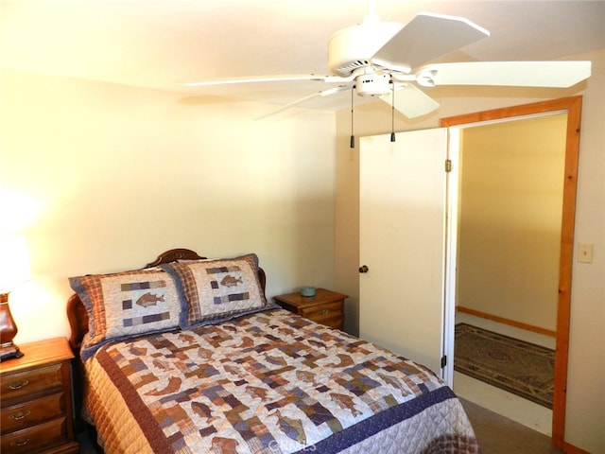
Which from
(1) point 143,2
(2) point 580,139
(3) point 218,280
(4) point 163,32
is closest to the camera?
(1) point 143,2

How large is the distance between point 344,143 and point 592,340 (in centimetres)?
234

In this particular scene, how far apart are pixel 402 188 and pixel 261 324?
4.67ft

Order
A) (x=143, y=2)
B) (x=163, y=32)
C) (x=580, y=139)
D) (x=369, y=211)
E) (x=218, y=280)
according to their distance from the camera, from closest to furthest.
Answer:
(x=143, y=2) < (x=163, y=32) < (x=580, y=139) < (x=218, y=280) < (x=369, y=211)

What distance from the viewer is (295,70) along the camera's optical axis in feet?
7.82

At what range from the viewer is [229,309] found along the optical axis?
8.70 feet

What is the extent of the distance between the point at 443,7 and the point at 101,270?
8.07 ft

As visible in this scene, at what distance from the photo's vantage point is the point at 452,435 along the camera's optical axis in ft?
5.98

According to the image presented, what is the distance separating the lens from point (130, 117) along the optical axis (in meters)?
2.73

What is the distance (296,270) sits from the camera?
3.63 meters

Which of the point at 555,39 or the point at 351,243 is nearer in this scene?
the point at 555,39

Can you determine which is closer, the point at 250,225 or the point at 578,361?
the point at 578,361

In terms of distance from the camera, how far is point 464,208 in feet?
15.6

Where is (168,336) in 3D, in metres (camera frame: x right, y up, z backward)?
(-0.78, -0.64, -2.37)

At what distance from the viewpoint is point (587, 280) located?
2209mm

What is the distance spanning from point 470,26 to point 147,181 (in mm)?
2387

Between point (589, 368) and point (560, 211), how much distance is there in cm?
218

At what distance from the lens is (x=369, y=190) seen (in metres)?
3.25

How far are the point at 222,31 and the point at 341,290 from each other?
2637 mm

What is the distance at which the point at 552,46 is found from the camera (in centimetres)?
209

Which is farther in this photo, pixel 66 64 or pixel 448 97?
pixel 448 97

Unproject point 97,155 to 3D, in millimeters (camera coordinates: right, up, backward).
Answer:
(-1322, 461, -2625)

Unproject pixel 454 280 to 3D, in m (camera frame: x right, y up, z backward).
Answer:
(1.09, -0.38, -2.93)
